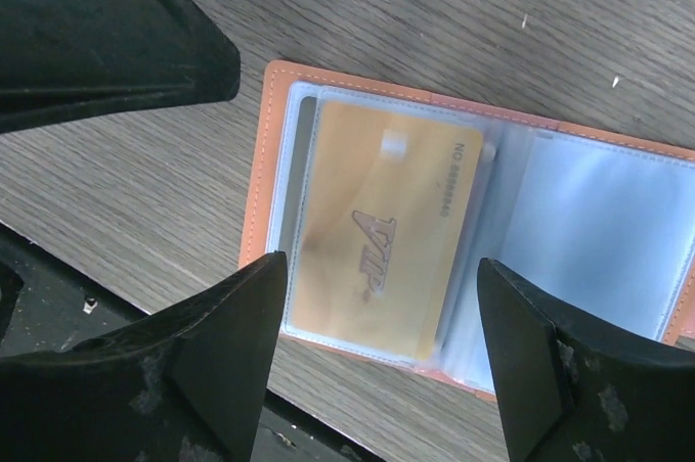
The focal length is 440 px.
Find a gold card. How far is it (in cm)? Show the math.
Pixel: (394, 165)
Endpoints: (353, 343), (404, 114)
Span in pixels = √((404 - 353)² + (343 - 114)²) = 235 px
Actual span ≈ 8.6 cm
Depth = focal length · actual span / span in pixels = 440 · 8.6 / 235 = 16.1 cm
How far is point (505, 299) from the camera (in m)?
0.12
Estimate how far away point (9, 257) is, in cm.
19.9
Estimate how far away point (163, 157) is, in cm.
17.5
